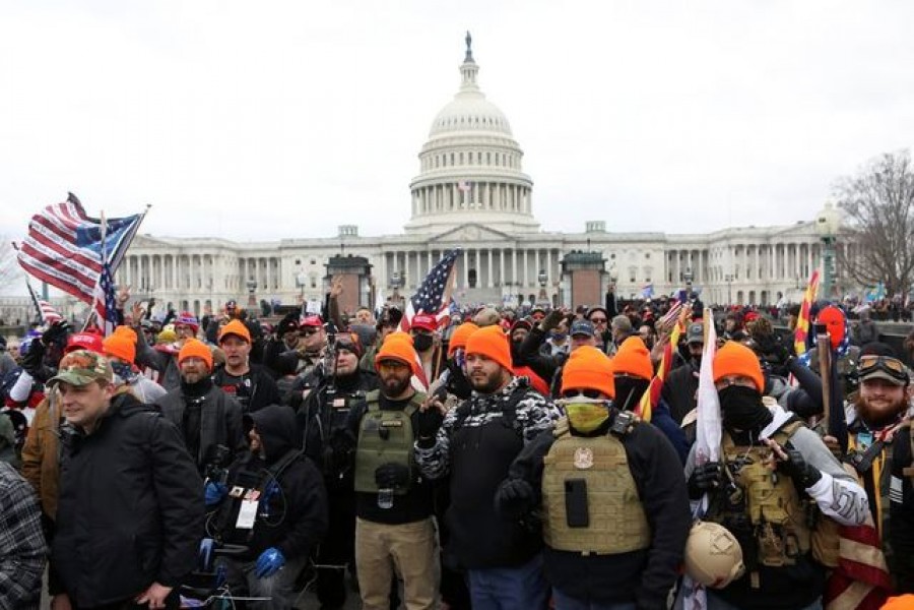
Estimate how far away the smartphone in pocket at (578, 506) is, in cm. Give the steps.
Edge pixels: (576, 478), (579, 528)
Actual size ≈ 26.4 cm
Size in the image = √((579 − 576)² + (528 − 478)²) = 50 px
Focal length ≈ 820 px
Distance from the camera = focal length × actual size / size in the image = 820 × 26.4 / 50 = 433.0 cm
